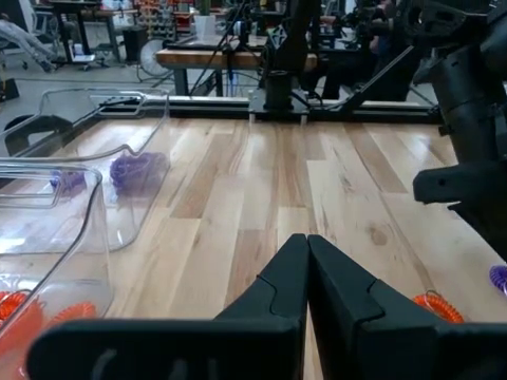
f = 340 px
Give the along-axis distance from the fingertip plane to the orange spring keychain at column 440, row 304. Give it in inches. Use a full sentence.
The remaining forward travel before the fingers are even with the orange spring keychain at column 440, row 304 is 4.6 in.
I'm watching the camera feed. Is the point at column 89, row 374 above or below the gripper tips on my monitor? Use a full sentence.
The point at column 89, row 374 appears below the gripper tips in the picture.
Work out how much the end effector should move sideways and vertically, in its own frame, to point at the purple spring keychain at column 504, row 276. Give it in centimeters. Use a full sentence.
The alignment correction needed for the purple spring keychain at column 504, row 276 in the end effector's frame is 19.2 cm right and 12.0 cm down.
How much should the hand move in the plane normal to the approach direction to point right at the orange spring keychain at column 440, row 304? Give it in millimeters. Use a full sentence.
In the tool frame, pointing the fingers straight at the orange spring keychain at column 440, row 304 calls for a shift of 111 mm right and 112 mm down.
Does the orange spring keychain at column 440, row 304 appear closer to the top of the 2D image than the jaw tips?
No.
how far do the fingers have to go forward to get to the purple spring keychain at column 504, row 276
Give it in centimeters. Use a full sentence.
In the gripper's forward direction, the gap from the tips to the purple spring keychain at column 504, row 276 measures 16.8 cm.
